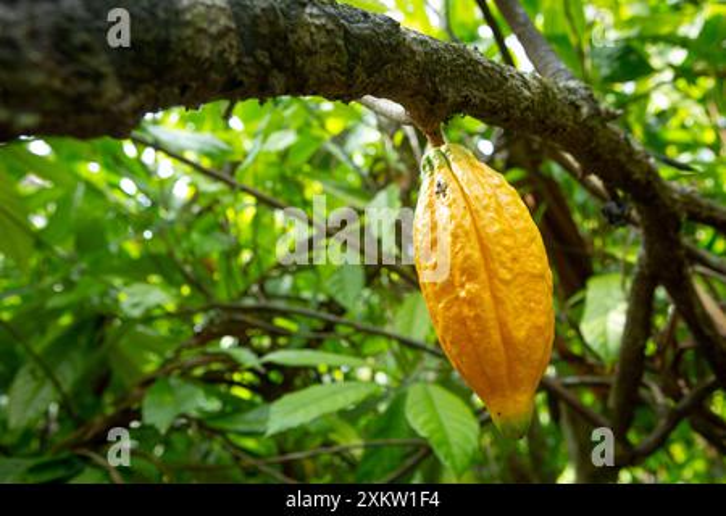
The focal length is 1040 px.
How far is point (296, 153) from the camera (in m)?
1.340
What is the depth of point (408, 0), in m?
1.236
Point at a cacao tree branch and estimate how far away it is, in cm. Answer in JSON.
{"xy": [633, 347], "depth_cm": 106.7}
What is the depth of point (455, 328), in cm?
73.7
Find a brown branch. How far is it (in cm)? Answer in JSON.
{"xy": [328, 320], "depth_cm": 121.1}
